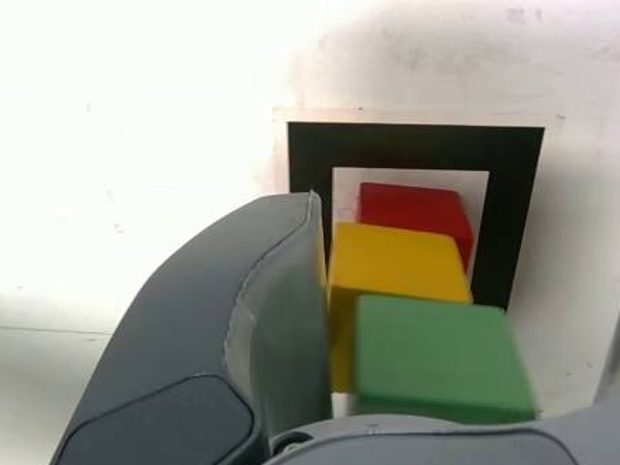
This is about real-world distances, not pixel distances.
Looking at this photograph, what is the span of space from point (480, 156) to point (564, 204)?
0.133ft

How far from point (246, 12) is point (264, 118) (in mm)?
38

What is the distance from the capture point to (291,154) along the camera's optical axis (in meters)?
0.221

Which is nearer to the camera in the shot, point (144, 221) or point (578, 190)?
point (578, 190)

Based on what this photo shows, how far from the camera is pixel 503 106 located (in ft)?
0.670

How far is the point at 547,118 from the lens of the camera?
0.672 feet

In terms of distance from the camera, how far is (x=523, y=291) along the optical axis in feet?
0.791

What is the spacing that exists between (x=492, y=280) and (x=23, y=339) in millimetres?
233

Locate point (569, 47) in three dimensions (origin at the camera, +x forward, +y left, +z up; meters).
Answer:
(0.193, -0.091, 0.065)

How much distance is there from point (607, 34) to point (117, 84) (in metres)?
0.178

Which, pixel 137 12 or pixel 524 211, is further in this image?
pixel 524 211

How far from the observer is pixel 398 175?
0.221m

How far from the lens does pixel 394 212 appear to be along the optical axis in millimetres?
201

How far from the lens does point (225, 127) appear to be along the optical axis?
218mm

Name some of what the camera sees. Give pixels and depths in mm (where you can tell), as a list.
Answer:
- red cube (417,208): 204 mm
- green cube (442,359)
- yellow cube (397,280)

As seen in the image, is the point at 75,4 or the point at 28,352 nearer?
the point at 75,4

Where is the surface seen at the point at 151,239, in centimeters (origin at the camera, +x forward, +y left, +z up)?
(24.5, 7.0, -0.3)

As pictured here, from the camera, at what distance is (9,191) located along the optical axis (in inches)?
9.45
